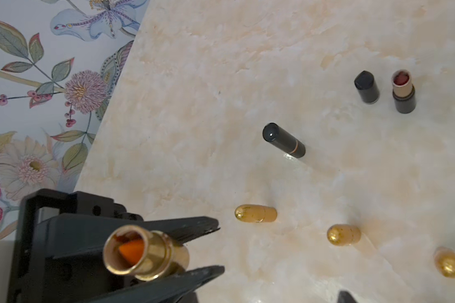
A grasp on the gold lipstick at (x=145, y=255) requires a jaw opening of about 2.2 centimetres.
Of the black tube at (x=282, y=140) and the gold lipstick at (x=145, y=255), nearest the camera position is the gold lipstick.
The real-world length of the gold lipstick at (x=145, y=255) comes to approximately 3.8 centimetres.
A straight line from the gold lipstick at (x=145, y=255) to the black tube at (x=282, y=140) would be 19.4 centimetres long.
